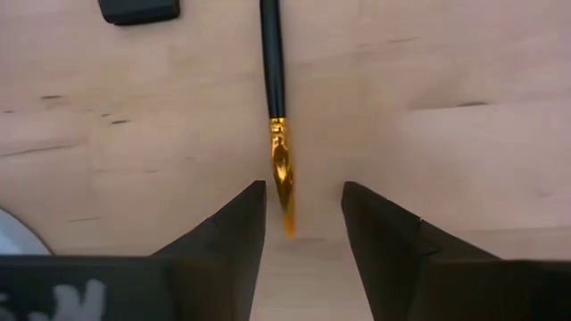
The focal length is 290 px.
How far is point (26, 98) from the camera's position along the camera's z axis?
0.108 meters

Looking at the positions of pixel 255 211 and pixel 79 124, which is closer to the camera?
pixel 255 211

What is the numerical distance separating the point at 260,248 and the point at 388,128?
0.194 feet

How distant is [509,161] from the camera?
0.099 m

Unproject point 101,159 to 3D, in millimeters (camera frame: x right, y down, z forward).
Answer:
(-69, -1, 109)

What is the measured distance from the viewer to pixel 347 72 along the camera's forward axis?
0.098m

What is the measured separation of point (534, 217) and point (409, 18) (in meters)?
0.082

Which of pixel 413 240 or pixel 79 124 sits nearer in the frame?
pixel 413 240

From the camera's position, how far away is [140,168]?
10.8 cm

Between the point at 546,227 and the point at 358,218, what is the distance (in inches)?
2.75

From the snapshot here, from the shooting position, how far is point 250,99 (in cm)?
10.2

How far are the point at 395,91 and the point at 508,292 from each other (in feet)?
0.238

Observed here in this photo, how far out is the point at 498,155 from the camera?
9.9cm

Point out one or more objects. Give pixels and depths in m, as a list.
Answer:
- brush (281, 169): 0.102 m

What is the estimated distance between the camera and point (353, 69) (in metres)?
0.098

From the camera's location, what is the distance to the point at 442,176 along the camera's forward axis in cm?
10.1

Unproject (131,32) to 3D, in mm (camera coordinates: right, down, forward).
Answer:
(-54, -46, 101)
